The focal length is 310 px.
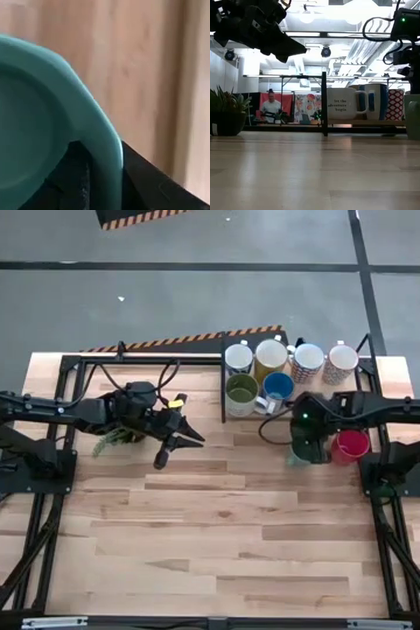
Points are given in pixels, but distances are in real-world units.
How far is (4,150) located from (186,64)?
125 millimetres

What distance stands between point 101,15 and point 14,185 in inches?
4.05

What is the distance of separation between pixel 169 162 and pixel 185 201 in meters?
0.139

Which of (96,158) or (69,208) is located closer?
(69,208)

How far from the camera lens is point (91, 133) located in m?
0.091

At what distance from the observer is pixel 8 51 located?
0.242ft

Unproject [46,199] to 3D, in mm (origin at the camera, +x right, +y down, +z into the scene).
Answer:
(-13, 20, 65)

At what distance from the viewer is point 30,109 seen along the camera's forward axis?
4.98 inches

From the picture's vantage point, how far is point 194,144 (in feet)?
0.567

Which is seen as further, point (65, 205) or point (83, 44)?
point (83, 44)

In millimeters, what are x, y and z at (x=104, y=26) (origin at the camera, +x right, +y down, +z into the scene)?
(-1, -44, 176)

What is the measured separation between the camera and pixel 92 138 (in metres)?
0.092

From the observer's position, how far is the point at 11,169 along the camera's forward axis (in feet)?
0.422

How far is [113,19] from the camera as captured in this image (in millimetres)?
177

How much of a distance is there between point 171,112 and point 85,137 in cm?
11.3

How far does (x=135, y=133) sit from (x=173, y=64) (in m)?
0.048

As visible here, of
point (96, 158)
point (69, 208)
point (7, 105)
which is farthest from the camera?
point (7, 105)

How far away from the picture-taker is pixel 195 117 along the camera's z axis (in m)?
0.175

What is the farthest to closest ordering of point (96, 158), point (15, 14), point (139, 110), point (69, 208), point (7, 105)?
point (139, 110), point (15, 14), point (7, 105), point (96, 158), point (69, 208)

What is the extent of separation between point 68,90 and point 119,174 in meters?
0.026

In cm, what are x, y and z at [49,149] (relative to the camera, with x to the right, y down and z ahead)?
(-2.4, 1.9, 13.0)

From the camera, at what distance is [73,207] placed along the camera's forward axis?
62 mm
